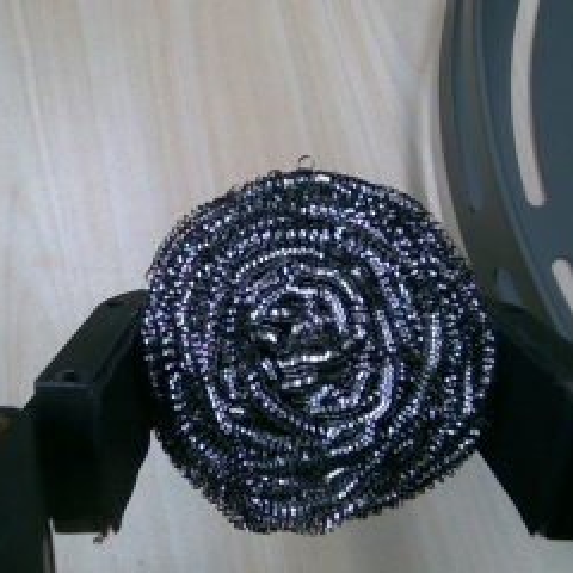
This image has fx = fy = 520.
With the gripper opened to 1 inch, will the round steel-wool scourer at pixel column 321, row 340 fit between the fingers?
No
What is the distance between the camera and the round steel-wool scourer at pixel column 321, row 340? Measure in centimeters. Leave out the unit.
7.7
